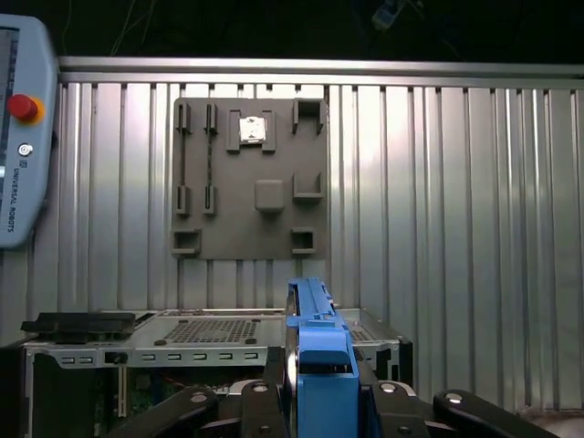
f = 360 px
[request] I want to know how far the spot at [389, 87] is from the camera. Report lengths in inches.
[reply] 19.9 inches
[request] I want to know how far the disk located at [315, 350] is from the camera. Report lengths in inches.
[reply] 4.8 inches
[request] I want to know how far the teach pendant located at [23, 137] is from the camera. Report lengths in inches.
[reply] 17.6 inches
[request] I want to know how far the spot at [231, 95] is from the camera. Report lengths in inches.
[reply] 19.4 inches
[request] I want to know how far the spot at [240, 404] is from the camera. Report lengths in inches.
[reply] 4.2 inches
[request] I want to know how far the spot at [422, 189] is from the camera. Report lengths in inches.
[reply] 19.7 inches
